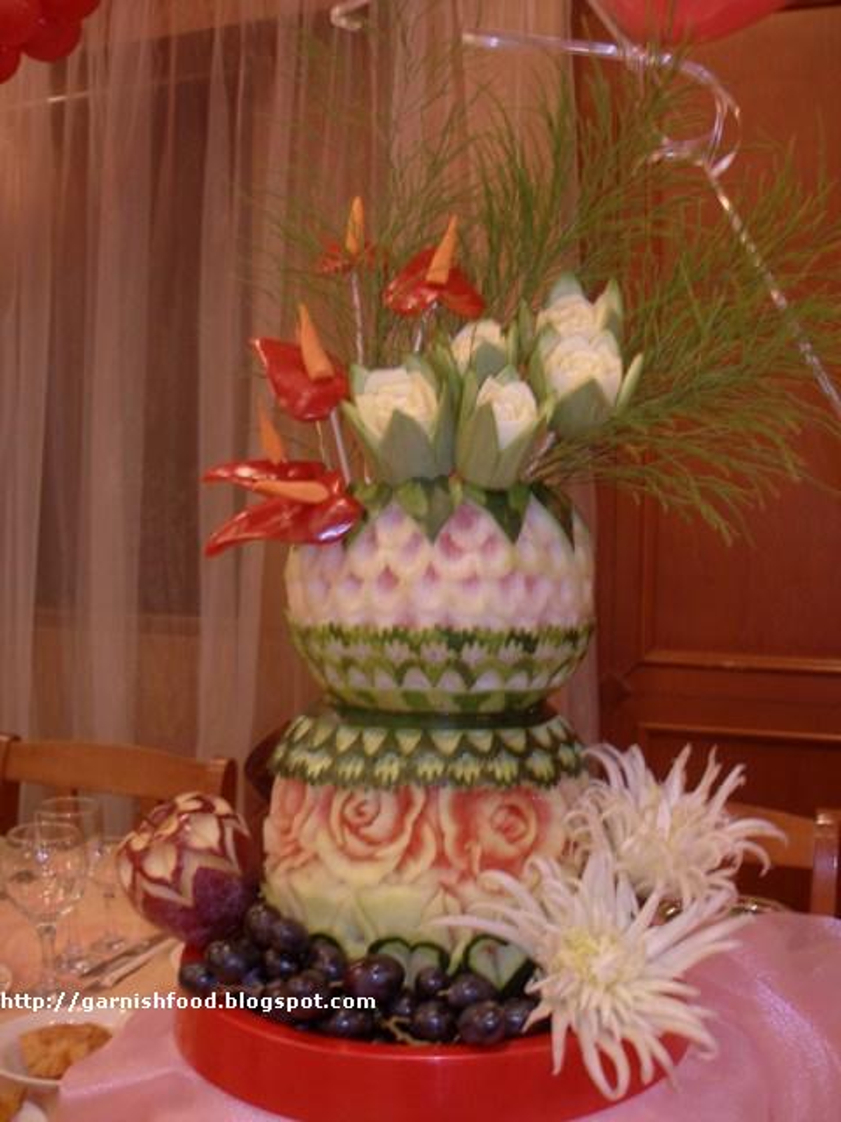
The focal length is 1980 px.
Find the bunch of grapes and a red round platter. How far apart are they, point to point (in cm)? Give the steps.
Bunch of grapes: at (375, 977), depth ~ 124.5 cm
Red round platter: at (386, 1075), depth ~ 121.4 cm
Gap in the image plane ~ 5.4 cm
Depth gap = 124.5 - 121.4 = 3.1 cm
Distance = sqrt(gap in the image plane**2 + depth gap**2) = sqrt(5.4**2 + 3.1**2) = 6.2 cm
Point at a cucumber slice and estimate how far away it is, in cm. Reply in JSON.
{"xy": [412, 956], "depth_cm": 128.7}
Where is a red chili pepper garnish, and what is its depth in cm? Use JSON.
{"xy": [289, 523], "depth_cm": 131.1}
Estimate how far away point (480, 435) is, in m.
1.274
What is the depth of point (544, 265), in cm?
141.0
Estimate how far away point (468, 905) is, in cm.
128.7
